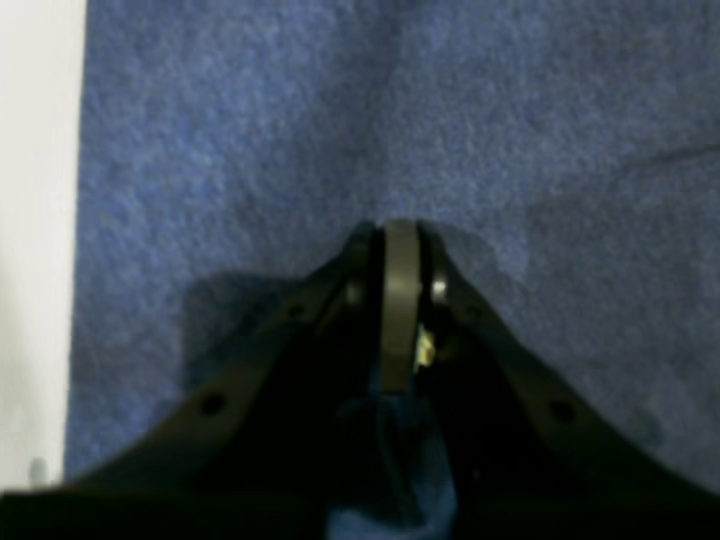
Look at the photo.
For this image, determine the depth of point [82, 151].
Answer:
13.5 centimeters
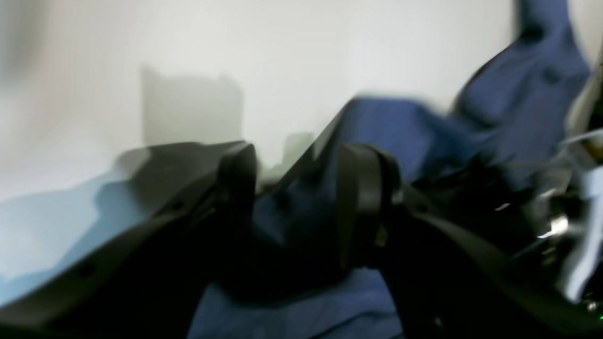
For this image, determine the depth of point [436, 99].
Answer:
24.6 centimeters
